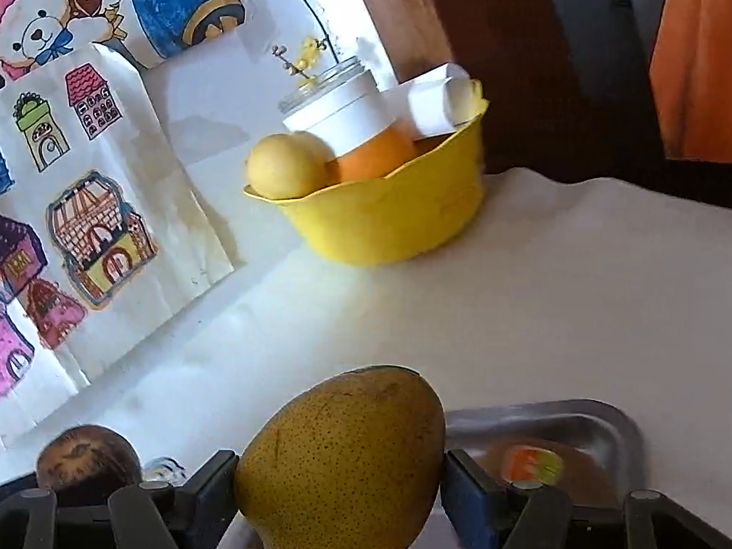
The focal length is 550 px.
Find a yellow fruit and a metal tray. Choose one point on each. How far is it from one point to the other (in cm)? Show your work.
Yellow fruit: pixel (336, 484), depth ≈ 12.0 cm
Metal tray: pixel (603, 432), depth ≈ 22.5 cm
Gap across the image ≈ 12.1 cm
Depth gap = 22.5 - 12.0 = 10.5 cm
Straight-line distance = √(gap across the image² + depth gap²) = √(12.1² + 10.5²) = 16.0 cm
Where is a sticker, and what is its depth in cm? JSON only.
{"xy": [107, 242], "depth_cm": 43.3}
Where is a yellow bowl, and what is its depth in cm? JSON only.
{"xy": [393, 218], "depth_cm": 39.7}
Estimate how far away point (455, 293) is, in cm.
38.8
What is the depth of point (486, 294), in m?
0.373
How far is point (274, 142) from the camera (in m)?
0.386
